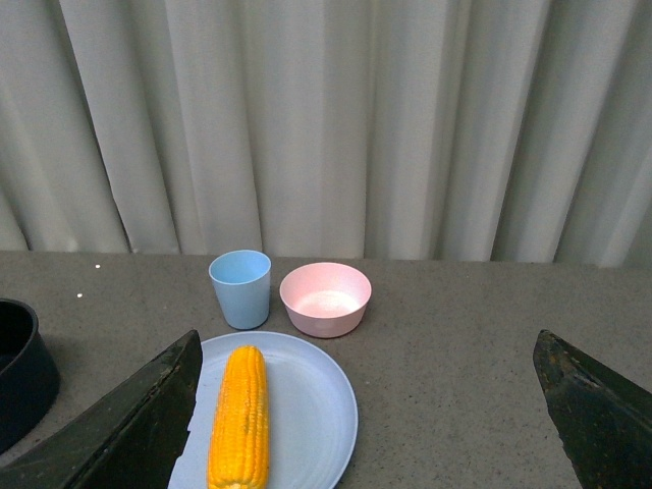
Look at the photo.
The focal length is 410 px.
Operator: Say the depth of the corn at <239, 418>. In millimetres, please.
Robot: Around 352 millimetres.
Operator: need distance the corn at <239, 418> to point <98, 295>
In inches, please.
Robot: Around 14.3 inches.
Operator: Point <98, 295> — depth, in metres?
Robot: Around 0.594 metres.
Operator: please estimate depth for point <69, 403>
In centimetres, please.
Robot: Around 43.2 centimetres.
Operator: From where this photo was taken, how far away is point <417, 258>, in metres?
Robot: Around 0.679 metres.
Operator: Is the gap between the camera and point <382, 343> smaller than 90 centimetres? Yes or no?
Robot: Yes.
